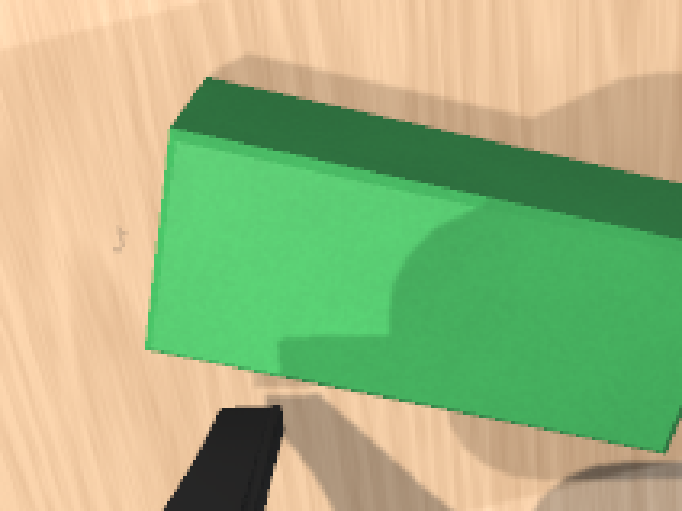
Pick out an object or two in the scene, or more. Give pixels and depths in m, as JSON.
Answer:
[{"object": "block", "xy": [435, 268], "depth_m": 0.118}]

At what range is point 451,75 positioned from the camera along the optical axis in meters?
0.13

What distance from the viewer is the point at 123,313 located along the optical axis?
0.488ft

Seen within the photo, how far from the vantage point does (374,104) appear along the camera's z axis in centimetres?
13.3

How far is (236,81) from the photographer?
5.25 inches

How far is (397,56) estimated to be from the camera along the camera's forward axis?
0.426 feet
